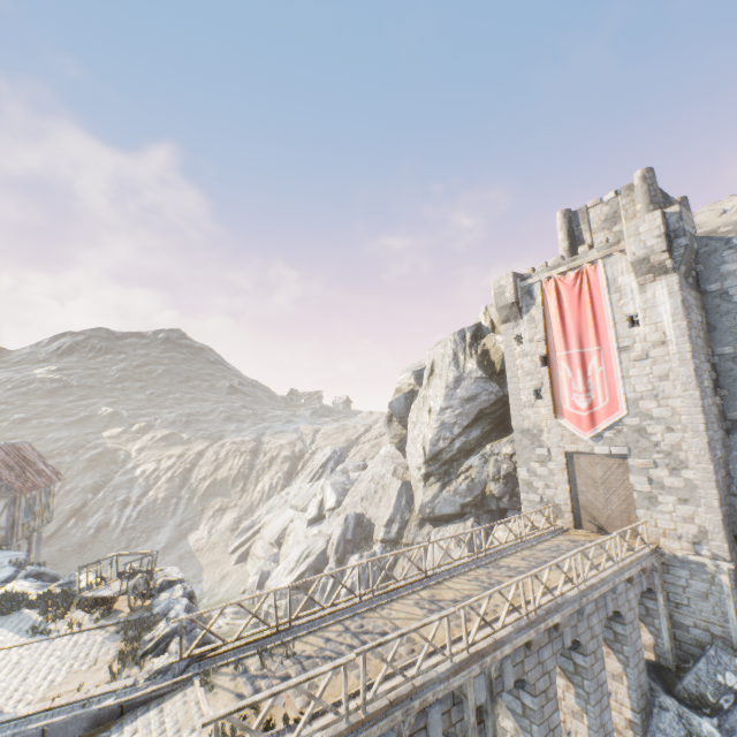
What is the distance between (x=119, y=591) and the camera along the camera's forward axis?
40.5 ft

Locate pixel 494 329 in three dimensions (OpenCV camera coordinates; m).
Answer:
(9.70, -2.97, 28.36)

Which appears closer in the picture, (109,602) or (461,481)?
(109,602)

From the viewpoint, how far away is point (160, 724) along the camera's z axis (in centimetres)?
804

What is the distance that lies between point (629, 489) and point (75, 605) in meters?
23.5

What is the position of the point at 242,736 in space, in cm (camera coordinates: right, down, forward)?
(-246, 718, 719)

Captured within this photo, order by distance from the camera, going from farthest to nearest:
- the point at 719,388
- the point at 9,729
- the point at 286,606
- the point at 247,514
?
the point at 247,514 > the point at 286,606 > the point at 719,388 > the point at 9,729

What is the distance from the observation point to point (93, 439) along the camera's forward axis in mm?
65750

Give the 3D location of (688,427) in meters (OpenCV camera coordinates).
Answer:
(13.50, 2.51, 15.57)

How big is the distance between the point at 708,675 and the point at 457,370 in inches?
729

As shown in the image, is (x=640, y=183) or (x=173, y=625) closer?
(x=173, y=625)

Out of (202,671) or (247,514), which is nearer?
(202,671)

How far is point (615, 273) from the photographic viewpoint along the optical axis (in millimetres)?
18094

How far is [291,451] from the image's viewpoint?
6328cm

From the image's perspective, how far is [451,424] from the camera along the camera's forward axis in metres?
26.5

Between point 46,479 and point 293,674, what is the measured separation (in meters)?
27.6

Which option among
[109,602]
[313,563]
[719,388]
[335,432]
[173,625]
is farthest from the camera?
[335,432]

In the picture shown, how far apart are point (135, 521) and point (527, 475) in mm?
47617

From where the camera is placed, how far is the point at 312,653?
993 centimetres

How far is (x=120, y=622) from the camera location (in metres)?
12.3

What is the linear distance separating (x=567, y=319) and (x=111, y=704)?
74.1 ft

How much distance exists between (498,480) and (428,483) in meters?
5.18

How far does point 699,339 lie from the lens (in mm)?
16469
